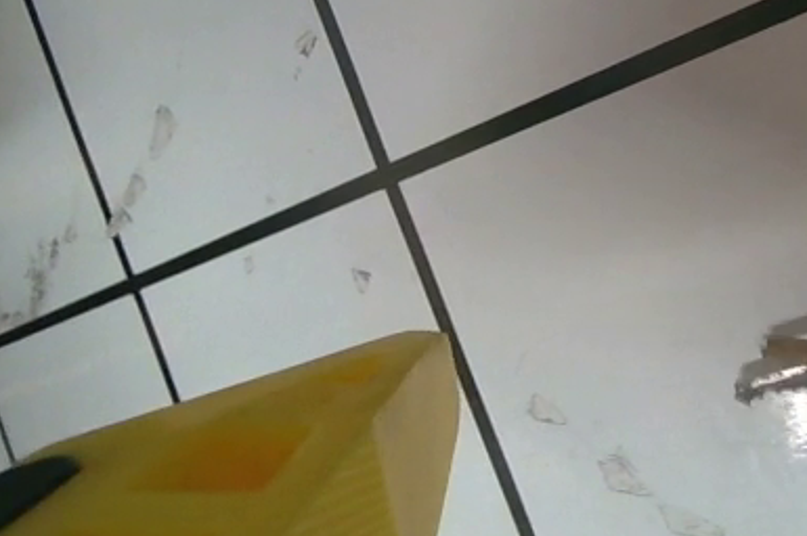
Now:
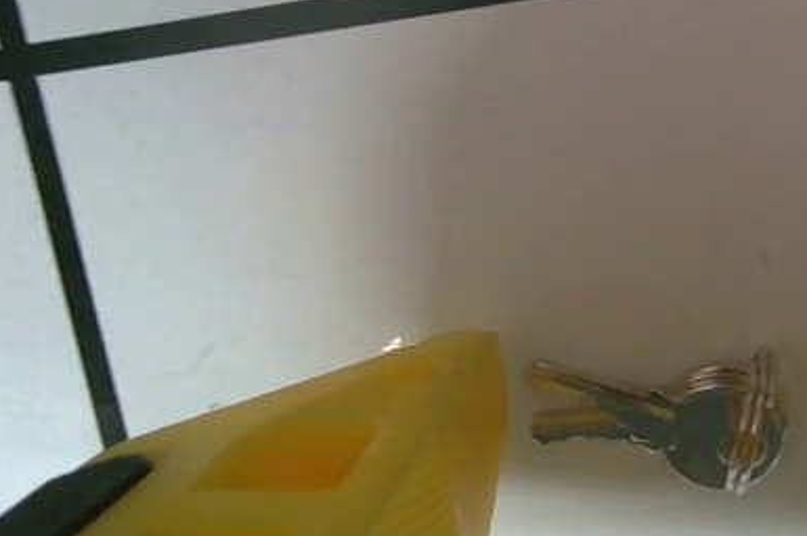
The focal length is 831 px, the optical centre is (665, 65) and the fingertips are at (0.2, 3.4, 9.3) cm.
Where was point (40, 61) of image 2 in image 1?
[396, 173]
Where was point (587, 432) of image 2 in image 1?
[778, 388]
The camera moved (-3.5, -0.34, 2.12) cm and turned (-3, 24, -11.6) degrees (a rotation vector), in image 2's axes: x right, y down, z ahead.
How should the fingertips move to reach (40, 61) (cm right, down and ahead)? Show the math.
In image 1: (396, 173)
Lens distortion: small
Corrected for the turn = (396, 173) rotated by (3, -24, 11.6) degrees = (-95, 39)
Shift in x = -95 - 40 = -135 px
Pixels from centre = -95 - 665 = -760 px
Depth = (focal length · move right - pixels from centre · move ahead) / shift = (831 · (-3.5) - (-760) · 2.12) / (-135) = (-2908.5 - (-1611.2)) / (-135) = -1297.3 / (-135) = 9.6 cm
Right of the camera = (x - centre x) · depth / focal length = (40 - 665) · 9.6 / 831 = -7.2 cm
Down from the camera = (y - centre y) · depth / focal length = (61 - 65) · 9.6 / 831 = 0.0 cm
From the fingertips = (right, down, depth) - fingertips = (-7.2, 0.0, 9.6) - (0.2, 3.4, 9.3) = (-7.4, -3.4, 0.3) cm
Between the fingers? no
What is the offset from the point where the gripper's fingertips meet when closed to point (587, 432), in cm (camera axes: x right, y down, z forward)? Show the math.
In image 1: (778, 388)
Lens distortion: small
Corrected for the turn = (778, 388) rotated by (3, -24, 11.6) degrees = (360, 333)
Shift in x = 360 - 587 = -227 px
Pixels from centre = 360 - 665 = -305 px
Depth = (focal length · move right - pixels from centre · move ahead) / shift = (831 · (-3.5) - (-305) · 2.12) / (-227) = (-2908.5 - (-646.6)) / (-227) = -2261.9 / (-227) = 10.0 cm
Right of the camera = (x - centre x) · depth / focal length = (587 - 665) · 10.0 / 831 = -0.9 cm
Down from the camera = (y - centre y) · depth / focal length = (432 - 65) · 10.0 / 831 = 4.4 cm
From the fingertips = (right, down, depth) - fingertips = (-0.9, 4.4, 10.0) - (0.2, 3.4, 9.3) = (-1.1, 1.0, 0.7) cm
Between the fingers? maybe
